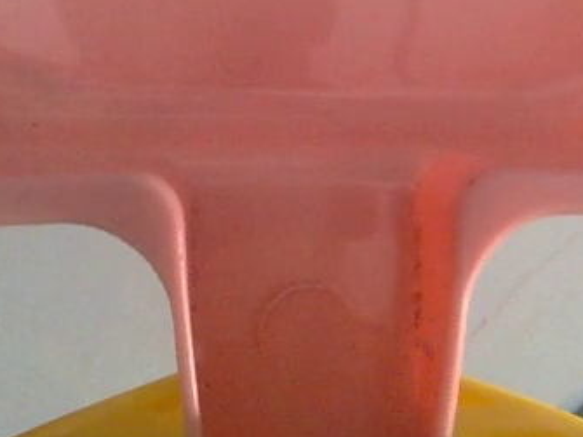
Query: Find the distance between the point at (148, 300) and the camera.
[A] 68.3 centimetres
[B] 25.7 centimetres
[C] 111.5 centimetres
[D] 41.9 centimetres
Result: B
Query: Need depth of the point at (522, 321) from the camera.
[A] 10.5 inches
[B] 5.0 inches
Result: A
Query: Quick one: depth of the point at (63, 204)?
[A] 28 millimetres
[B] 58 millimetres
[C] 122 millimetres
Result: B
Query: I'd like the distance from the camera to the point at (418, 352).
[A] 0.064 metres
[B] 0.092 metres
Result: A
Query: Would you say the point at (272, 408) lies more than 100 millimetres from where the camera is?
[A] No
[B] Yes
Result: A
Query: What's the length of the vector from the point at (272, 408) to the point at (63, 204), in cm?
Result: 2.7 centimetres
